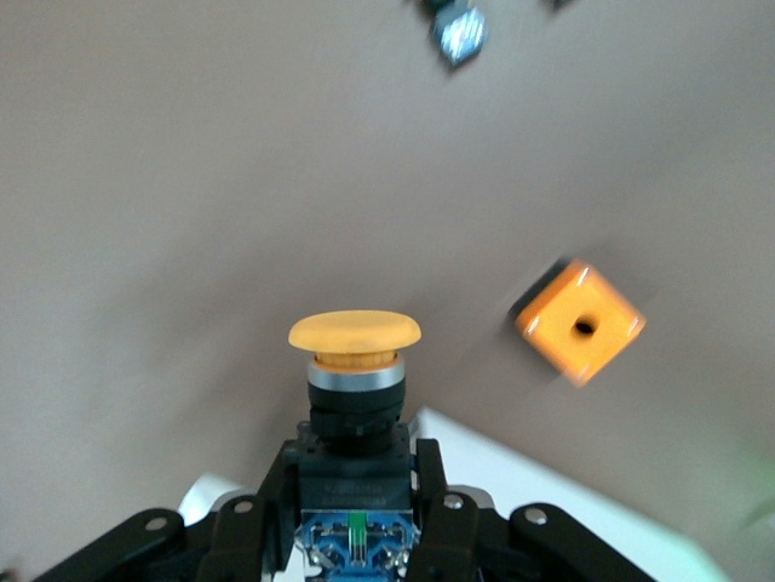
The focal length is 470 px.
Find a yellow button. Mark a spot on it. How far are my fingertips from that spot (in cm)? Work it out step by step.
Where the fingertips would meet: pixel (359, 463), depth: about 16.4 cm
Yellow button: pixel (354, 330), depth: about 14.2 cm
Ahead = object depth - fingertip depth = 14.2 - 16.4 = -2.2 cm
Right of the fingertips: about 0.0 cm
Down from the fingertips: about -4.8 cm
Straight-line distance = sqrt(ahead^2 + right^2 + down^2) = sqrt((-2.2)^2 + 0.0^2 + (-4.8)^2) = 5.3 cm
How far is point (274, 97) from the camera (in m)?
0.43
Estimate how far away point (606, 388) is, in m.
0.49
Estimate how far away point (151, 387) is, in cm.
49.9
